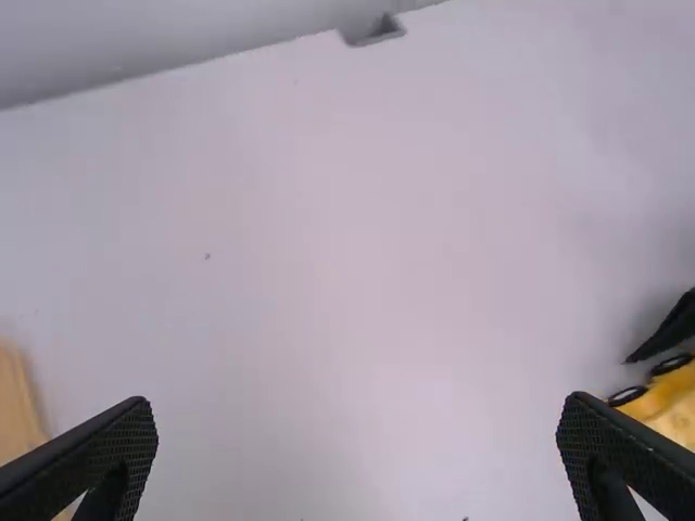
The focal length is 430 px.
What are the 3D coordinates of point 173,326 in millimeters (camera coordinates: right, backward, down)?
(-118, -270, 39)

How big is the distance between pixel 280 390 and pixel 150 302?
0.103 m

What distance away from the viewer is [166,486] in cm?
23.2

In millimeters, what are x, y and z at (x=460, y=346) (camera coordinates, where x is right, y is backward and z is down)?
(71, -290, 56)

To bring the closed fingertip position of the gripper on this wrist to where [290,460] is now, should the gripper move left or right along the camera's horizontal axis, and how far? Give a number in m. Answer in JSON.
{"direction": "left", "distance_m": 0.039}

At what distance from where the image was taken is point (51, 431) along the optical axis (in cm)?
23.6

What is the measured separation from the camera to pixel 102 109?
0.337 metres

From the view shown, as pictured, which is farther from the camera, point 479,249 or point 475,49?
point 475,49

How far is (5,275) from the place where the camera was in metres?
0.270

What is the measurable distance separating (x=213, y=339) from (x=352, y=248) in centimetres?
11.4

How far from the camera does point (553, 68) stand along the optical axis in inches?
17.01

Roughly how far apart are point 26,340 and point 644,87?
0.582m

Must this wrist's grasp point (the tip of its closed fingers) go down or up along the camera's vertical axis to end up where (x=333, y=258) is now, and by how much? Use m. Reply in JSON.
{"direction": "up", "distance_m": 0.039}

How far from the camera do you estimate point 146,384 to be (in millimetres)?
253

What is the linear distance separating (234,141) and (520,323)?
0.261 meters

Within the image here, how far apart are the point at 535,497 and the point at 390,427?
9.7cm

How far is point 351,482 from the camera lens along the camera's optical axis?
0.805ft

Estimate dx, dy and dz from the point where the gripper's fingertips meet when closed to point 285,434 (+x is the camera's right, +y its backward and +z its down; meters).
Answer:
(-0.043, -0.157, 0.067)

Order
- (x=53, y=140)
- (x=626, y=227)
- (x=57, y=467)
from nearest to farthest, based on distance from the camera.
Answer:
1. (x=57, y=467)
2. (x=53, y=140)
3. (x=626, y=227)

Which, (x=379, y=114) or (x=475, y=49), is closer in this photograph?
(x=379, y=114)

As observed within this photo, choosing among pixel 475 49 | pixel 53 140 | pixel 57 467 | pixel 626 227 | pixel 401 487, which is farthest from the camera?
pixel 475 49

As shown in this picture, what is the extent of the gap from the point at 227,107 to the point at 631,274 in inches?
14.03

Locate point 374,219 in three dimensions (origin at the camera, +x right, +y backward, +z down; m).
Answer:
(0.013, -0.325, -0.034)

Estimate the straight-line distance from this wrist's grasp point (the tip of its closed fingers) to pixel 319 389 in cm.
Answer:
17.8

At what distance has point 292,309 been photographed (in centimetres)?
28.5

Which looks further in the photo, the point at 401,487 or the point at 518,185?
the point at 518,185

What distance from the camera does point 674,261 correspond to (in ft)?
1.137
